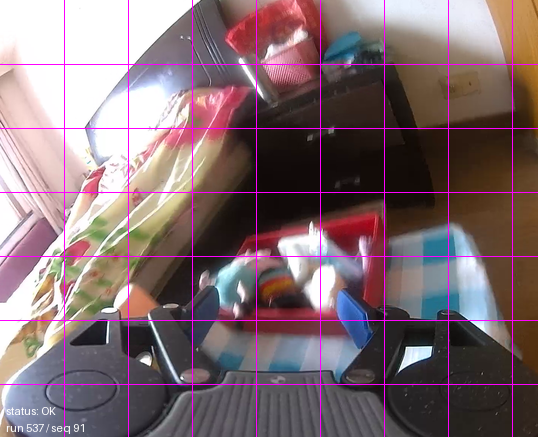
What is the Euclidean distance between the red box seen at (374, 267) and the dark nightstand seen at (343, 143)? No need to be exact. 52 cm
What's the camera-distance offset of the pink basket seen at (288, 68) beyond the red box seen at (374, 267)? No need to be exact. 51 cm
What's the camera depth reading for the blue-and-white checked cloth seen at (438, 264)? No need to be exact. 37 cm
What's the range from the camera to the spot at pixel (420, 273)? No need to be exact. 37 cm
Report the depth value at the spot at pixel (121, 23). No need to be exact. 117 cm
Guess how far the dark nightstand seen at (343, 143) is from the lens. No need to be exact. 79 cm
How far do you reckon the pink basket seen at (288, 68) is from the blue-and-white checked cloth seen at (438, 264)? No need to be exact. 80 cm
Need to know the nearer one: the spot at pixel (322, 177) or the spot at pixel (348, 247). the spot at pixel (348, 247)
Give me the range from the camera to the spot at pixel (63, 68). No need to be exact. 155 cm
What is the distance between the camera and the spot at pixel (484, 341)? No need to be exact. 6 cm
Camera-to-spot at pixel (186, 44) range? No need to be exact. 104 cm
